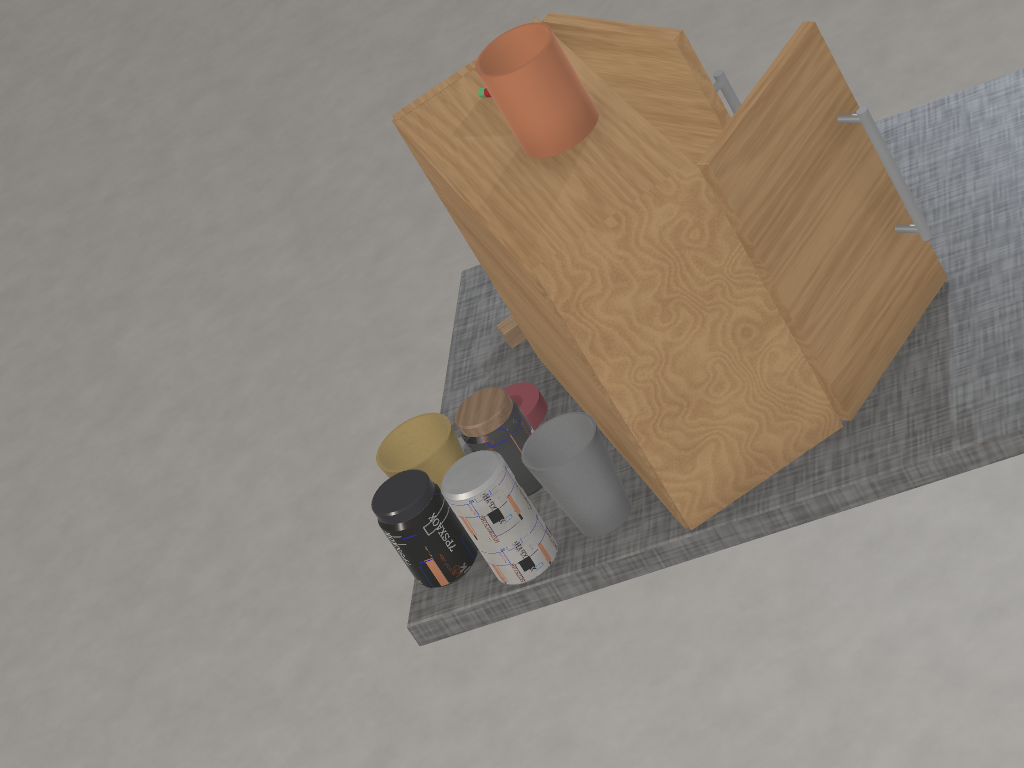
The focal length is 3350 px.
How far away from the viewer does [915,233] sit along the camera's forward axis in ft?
10.411

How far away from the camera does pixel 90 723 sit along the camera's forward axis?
15.890ft

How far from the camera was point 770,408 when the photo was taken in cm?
308.4

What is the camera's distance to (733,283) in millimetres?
3014

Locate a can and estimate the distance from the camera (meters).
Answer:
[499, 517], 3.120 meters

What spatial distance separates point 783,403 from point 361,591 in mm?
1770

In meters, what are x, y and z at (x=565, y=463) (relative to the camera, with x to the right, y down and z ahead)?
(0.050, 0.074, 3.104)

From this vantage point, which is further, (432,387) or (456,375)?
(432,387)

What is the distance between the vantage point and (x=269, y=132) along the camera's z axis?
19.571 ft

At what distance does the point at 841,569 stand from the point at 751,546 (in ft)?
0.540

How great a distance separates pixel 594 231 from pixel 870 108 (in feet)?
7.263

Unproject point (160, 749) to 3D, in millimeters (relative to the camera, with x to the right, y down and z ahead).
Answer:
(-494, 514, 4714)

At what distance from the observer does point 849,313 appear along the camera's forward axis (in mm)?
3105

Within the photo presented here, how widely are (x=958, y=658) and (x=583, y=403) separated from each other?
3.187ft

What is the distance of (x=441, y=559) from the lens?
3.201 meters

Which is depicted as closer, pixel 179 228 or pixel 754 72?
pixel 754 72

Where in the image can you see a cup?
(578, 472)

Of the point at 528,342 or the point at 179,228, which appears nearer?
the point at 528,342

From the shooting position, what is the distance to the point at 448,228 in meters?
5.419
